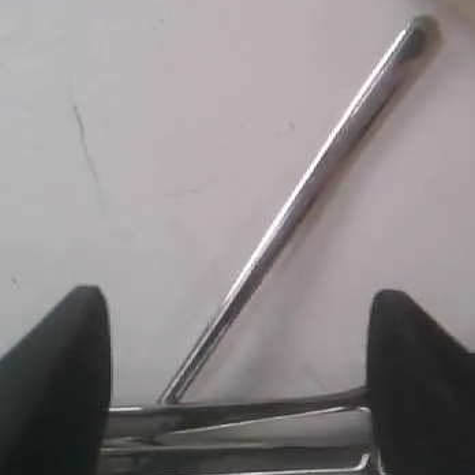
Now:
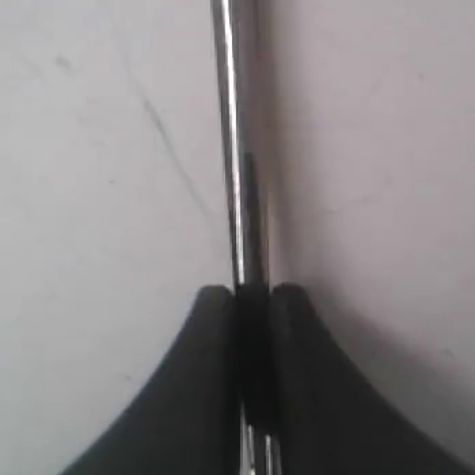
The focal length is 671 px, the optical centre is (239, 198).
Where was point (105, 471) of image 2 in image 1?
on the gripper
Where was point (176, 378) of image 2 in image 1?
on the gripper
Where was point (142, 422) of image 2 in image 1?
on the gripper
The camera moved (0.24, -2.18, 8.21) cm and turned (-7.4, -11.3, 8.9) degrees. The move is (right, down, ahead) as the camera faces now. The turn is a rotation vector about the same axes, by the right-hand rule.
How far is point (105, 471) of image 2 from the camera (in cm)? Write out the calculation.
Same point in image 1: it moves with the camera, so can't triangulate
Estimated depth ~ 7.5 cm
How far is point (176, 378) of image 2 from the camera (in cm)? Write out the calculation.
Same point in image 1: it moves with the camera, so can't triangulate
Estimated depth ~ 9.8 cm
